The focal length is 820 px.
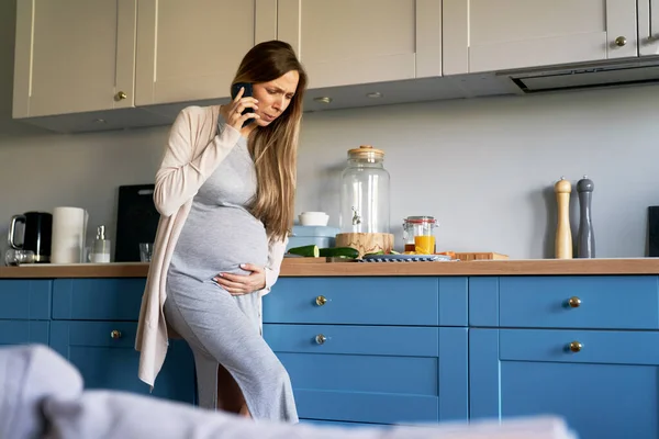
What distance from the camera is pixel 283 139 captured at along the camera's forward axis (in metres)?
2.52

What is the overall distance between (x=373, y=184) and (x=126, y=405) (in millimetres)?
2648

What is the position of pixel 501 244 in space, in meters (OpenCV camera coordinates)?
(0.61, 0.09, 2.91)

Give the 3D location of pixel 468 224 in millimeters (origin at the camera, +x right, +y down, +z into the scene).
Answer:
(500, 18, 2961)

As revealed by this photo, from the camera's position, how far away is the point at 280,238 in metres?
2.53

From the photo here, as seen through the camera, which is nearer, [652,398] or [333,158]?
[652,398]

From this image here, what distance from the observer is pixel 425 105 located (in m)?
3.07

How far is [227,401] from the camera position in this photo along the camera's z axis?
8.36 feet

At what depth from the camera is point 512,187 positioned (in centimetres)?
291

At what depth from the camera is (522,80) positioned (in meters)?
2.73

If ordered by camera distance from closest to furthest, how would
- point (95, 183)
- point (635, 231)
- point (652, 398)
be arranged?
point (652, 398) → point (635, 231) → point (95, 183)

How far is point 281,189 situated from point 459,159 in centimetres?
82

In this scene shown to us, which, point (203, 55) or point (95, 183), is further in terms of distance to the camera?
point (95, 183)

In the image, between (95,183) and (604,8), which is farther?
(95,183)

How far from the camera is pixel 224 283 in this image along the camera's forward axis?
7.71 feet

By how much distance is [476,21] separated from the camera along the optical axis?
2.64 meters

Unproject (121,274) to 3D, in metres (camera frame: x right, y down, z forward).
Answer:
(-0.71, 0.19, 2.82)

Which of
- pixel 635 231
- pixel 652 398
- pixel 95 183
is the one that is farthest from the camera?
pixel 95 183

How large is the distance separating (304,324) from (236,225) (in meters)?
0.40

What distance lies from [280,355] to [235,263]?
1.26 feet

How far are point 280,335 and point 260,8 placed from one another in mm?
1184

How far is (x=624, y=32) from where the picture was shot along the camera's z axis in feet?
8.02

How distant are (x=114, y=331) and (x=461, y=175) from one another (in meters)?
1.35
